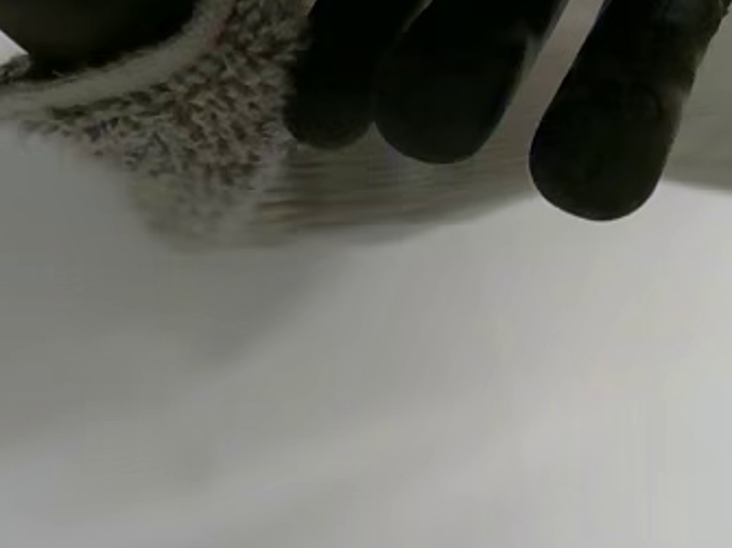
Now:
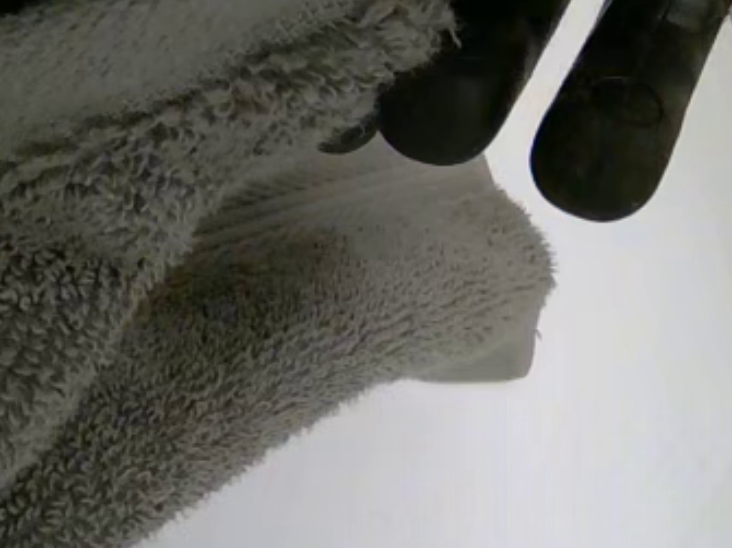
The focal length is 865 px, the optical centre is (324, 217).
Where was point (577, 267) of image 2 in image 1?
out of view
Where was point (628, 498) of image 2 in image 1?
out of view
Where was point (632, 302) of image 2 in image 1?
out of view
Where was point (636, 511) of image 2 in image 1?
out of view
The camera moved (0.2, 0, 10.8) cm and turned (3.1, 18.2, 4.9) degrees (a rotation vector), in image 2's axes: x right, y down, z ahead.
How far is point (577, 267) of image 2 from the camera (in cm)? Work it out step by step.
In image 1: out of view, so can't triangulate
Depth ≈ 32.1 cm
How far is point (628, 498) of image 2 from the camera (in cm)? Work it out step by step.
In image 1: out of view, so can't triangulate
Depth ≈ 31.0 cm
